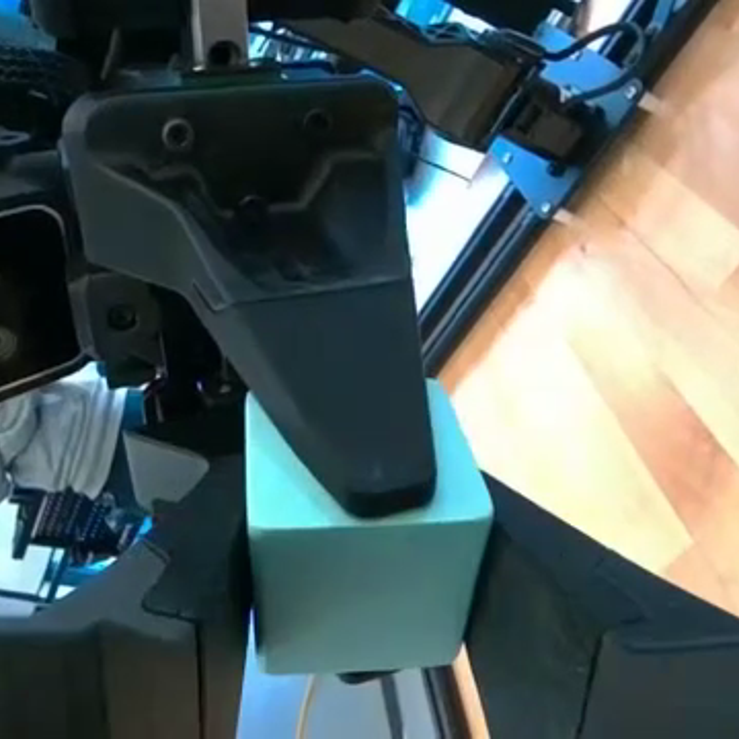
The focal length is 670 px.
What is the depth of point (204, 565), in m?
0.069
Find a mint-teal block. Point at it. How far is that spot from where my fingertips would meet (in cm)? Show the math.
Where the fingertips would meet: at (359, 491), depth ≈ 11.0 cm
Mint-teal block: at (364, 565), depth ≈ 8.5 cm
Ahead = object depth − fingertip depth = 8.5 − 11.0 = -2.5 cm
Right of the fingertips ≈ -0.2 cm
Down from the fingertips ≈ 0.5 cm
Distance = √(ahead² + right² + down²) = √((-2.5)² + (-0.2)² + 0.5²) = 2.6 cm
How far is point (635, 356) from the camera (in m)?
0.480
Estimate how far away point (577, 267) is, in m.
0.560
